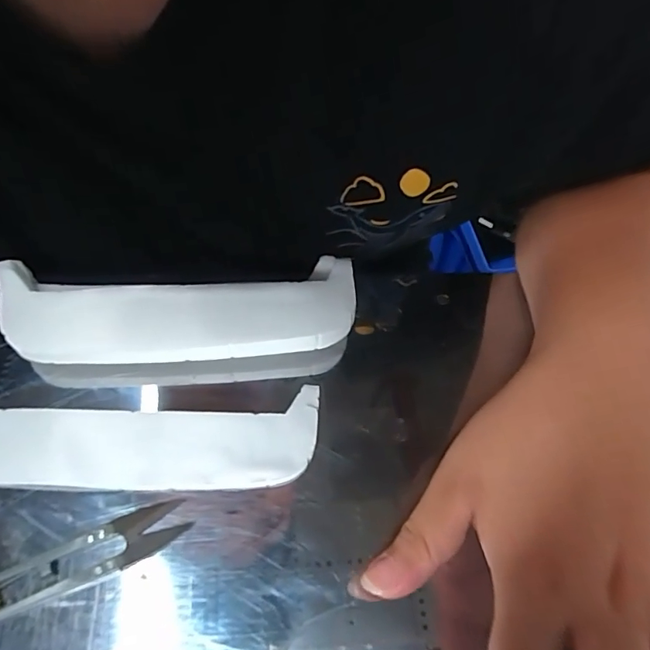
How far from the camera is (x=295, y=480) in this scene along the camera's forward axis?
24.2 cm

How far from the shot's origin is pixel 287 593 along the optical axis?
215 mm

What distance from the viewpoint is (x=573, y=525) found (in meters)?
0.180

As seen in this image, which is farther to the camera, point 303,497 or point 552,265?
point 552,265

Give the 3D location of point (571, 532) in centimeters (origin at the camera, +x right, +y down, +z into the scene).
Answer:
(9.2, 7.8, 17.9)

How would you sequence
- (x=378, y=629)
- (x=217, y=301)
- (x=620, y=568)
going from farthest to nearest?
(x=217, y=301) → (x=378, y=629) → (x=620, y=568)

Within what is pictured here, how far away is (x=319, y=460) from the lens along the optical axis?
24.9 cm

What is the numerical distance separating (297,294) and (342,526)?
0.412 feet

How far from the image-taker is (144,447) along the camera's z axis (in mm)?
239

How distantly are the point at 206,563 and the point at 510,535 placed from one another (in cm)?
13.6

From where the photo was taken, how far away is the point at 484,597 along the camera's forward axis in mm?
242

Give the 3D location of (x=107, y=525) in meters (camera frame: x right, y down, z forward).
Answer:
(-0.105, 0.097, 0.220)

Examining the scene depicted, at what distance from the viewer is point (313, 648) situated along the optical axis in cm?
20.5

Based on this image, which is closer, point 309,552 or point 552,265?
point 309,552

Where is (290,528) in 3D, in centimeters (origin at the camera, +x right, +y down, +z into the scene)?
(-1.7, 10.1, 23.1)

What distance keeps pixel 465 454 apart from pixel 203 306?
0.506ft

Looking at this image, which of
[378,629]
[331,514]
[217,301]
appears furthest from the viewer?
[217,301]

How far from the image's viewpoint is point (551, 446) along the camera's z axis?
0.616 ft

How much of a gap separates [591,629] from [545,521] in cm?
4.0

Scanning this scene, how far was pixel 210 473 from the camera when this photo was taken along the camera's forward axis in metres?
0.236

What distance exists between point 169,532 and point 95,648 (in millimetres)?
53

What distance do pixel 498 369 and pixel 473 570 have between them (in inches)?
4.96

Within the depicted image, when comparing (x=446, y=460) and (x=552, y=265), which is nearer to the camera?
(x=446, y=460)
